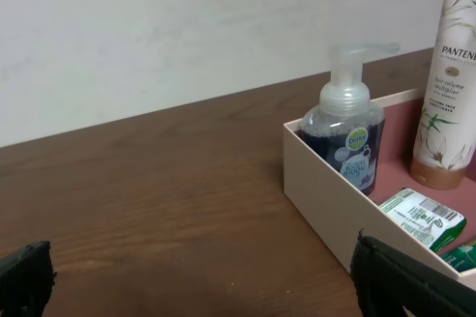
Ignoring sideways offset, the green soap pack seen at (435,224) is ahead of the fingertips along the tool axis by 13.4 cm.
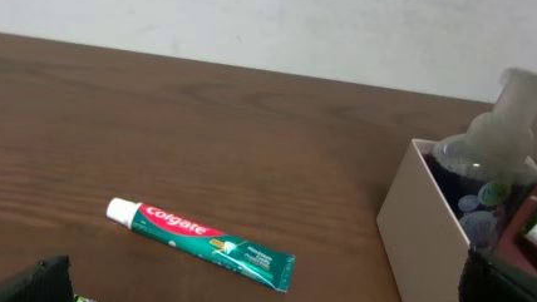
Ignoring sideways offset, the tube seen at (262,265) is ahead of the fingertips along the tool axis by 15.2 cm.
